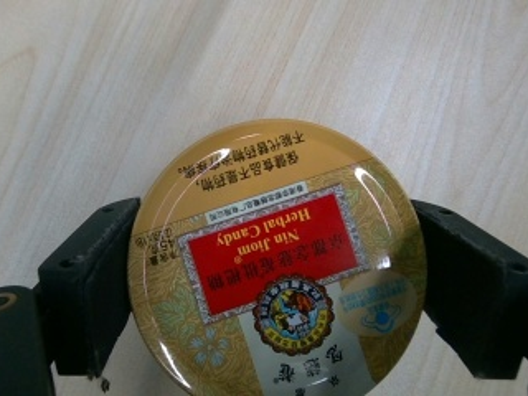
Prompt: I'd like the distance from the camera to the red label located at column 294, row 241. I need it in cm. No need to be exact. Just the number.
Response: 8

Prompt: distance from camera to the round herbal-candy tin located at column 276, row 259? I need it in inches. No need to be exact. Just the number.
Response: 3

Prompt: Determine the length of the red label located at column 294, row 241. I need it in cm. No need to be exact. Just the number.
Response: 3

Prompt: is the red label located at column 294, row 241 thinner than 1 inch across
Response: Yes.

